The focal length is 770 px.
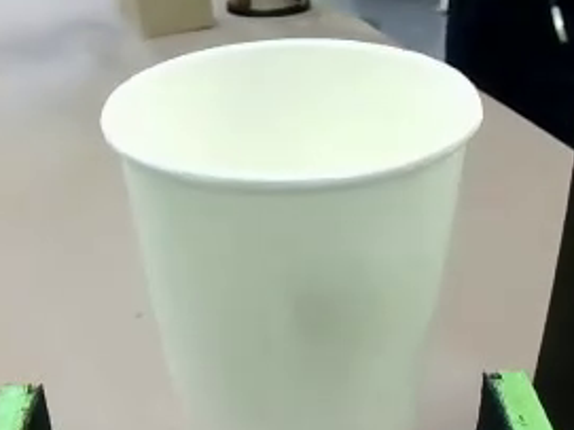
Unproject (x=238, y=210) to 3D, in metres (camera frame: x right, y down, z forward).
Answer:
(-0.009, -0.001, 0.148)

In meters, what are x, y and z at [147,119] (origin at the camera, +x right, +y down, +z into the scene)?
(-0.035, -0.024, 0.193)

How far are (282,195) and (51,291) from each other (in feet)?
0.926

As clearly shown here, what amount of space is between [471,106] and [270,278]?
63mm

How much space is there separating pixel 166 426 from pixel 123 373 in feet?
0.134

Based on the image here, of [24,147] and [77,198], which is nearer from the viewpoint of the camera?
[77,198]

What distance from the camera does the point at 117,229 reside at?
17.61 inches

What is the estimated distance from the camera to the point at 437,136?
19.5 centimetres

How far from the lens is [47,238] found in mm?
443

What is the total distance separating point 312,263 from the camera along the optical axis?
0.504ft

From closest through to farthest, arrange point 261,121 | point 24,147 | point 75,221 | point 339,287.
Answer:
point 339,287
point 261,121
point 75,221
point 24,147

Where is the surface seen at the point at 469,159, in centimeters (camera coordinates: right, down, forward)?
(12.4, -3.7, 51.5)

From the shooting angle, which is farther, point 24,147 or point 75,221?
point 24,147

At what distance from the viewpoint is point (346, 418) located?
0.182m

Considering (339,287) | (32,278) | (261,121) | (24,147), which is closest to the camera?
(339,287)

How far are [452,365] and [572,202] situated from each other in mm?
108

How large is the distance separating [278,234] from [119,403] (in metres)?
0.201

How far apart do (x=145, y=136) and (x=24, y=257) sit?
26.5cm

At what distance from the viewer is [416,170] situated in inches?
5.88

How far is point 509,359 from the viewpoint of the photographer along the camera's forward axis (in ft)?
1.112

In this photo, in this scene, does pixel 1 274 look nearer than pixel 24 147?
Yes

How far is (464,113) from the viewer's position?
176 millimetres

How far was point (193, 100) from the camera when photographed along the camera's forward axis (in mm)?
209
